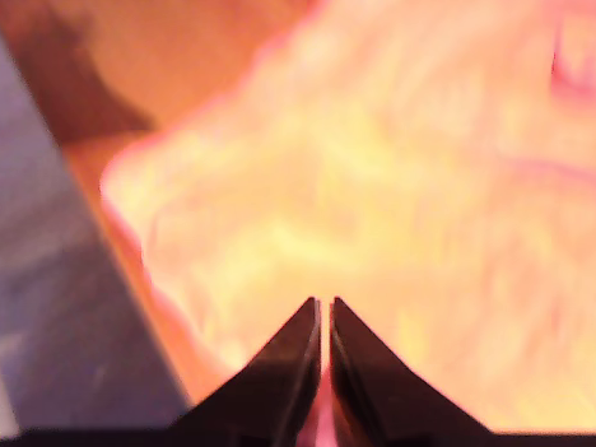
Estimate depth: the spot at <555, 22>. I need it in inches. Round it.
14 inches

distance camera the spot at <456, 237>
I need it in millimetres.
285 millimetres

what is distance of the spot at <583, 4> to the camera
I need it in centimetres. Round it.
35 centimetres

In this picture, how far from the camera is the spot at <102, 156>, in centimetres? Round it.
37 centimetres

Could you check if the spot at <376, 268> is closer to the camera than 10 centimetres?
nope

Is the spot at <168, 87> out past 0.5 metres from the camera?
nope

